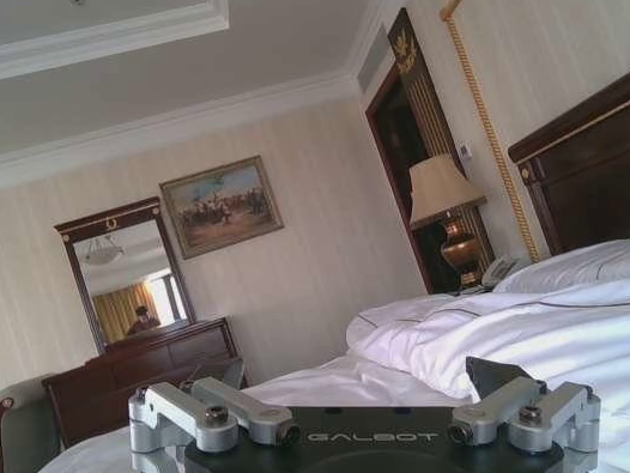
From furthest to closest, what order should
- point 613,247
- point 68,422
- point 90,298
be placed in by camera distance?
1. point 90,298
2. point 68,422
3. point 613,247

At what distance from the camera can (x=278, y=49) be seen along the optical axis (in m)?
3.245

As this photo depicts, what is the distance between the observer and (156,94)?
10.779 ft

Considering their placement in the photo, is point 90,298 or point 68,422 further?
point 90,298

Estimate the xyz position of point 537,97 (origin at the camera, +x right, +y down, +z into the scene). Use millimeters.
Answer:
(917, -574, 1921)

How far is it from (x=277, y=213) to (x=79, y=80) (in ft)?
5.066

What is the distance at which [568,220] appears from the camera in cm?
189.4

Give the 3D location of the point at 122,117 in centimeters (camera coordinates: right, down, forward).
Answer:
(-137.5, -84.8, 345.1)

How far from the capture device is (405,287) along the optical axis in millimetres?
3694

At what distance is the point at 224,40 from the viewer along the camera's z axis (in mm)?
2927

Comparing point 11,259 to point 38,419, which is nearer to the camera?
point 38,419

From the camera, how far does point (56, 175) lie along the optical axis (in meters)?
3.474

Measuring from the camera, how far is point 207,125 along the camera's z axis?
3.679m

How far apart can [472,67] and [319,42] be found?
1.382 m

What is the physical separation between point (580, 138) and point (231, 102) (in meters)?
2.673

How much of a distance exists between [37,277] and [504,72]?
3.231 meters

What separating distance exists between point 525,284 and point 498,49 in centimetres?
108.5

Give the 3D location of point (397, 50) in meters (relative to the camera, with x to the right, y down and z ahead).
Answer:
(0.510, -1.149, 2.935)

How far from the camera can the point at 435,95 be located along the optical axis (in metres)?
2.700

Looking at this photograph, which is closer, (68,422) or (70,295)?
(68,422)

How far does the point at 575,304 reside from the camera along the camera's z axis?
0.639 m

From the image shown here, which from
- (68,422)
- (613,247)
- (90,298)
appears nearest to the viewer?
(613,247)

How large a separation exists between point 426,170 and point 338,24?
1.353m
